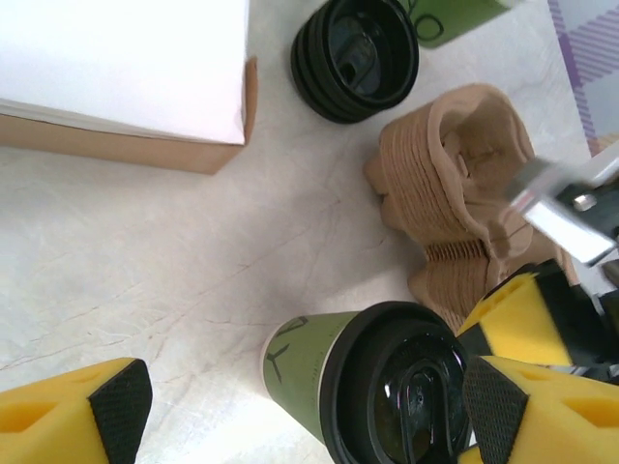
Between the surface at <37, 297> and the surface at <315, 168>, the one more in the foreground is the surface at <37, 297>.
The range from the camera to the surface at <110, 304> is 220 millimetres.
Between the surface at <426, 93> and the surface at <598, 237>, the one that comes first in depth is the surface at <598, 237>.
Measured point to point, the surface at <110, 304> and the surface at <426, 93> are 344 millimetres apart.
The straight-line distance between the surface at <465, 76> and the surface at <87, 84> is 395 millimetres.
The camera's distance to the surface at <87, 84> comes out to 173 millimetres.
